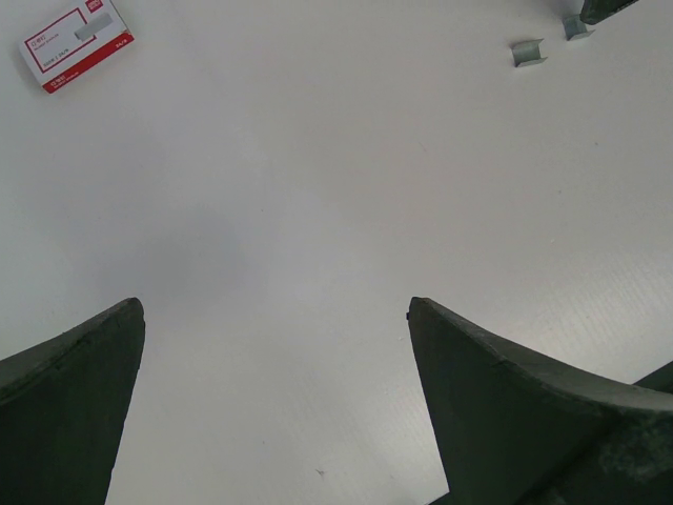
| sideways alignment to the red-and-white box located at (82, 37) | left: 12.7 cm |
